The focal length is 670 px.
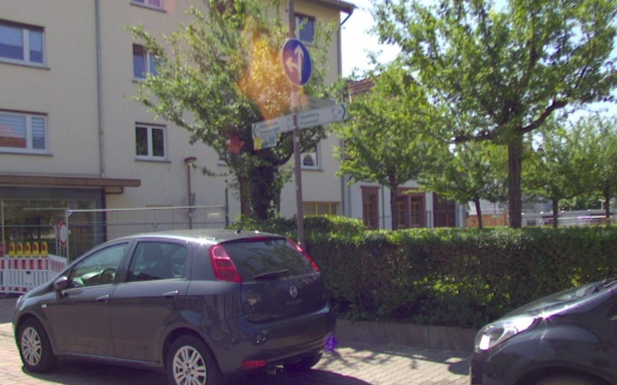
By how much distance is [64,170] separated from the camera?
22.5 meters

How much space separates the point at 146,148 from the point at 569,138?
18302 mm

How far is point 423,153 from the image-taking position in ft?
55.5

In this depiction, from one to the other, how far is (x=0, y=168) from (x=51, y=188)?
5.76ft

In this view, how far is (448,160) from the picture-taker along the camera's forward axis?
658 inches

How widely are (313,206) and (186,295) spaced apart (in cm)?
2558

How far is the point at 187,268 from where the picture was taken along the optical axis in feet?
19.0

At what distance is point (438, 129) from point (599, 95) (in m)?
2.02

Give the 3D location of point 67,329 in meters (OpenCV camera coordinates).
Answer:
(-2.49, 1.38, 6.69)

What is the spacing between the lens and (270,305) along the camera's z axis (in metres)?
5.69

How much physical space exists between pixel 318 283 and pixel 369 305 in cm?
235

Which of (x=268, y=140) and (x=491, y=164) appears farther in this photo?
(x=491, y=164)

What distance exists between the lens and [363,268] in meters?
8.16

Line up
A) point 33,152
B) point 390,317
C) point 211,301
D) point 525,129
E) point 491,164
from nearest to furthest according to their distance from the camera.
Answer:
point 211,301, point 525,129, point 390,317, point 491,164, point 33,152

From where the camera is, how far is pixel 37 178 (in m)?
21.7

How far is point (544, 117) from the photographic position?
776 cm

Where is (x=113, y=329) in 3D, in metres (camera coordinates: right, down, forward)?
(-1.85, 1.26, 6.17)

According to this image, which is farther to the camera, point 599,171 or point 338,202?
point 338,202

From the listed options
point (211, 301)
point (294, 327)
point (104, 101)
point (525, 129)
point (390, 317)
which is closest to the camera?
point (211, 301)

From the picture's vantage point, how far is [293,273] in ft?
19.4

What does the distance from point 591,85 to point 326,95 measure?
3784 millimetres

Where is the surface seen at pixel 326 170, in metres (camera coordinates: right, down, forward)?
(0.81, -0.96, 31.49)
